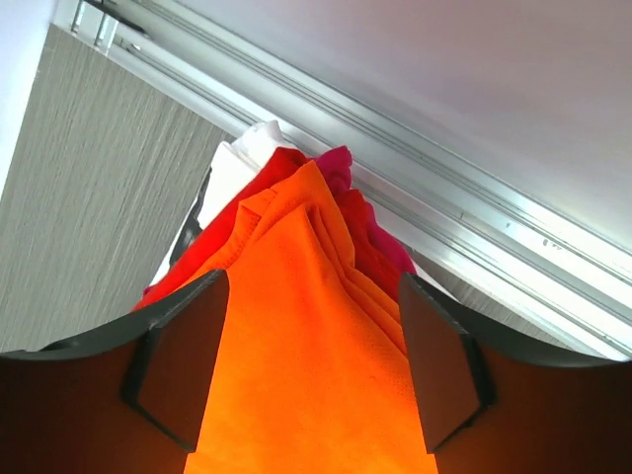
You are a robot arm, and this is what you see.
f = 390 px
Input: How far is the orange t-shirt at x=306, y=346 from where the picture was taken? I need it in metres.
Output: Somewhere near 0.199 meters.
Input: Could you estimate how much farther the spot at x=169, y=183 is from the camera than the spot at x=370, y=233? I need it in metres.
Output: Roughly 0.114 meters.
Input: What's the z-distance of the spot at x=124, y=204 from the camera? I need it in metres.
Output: Somewhere near 0.342 meters.
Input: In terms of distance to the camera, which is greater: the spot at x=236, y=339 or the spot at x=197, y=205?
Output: I think the spot at x=197, y=205.
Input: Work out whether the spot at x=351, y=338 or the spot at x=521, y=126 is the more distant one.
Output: That's the spot at x=521, y=126.
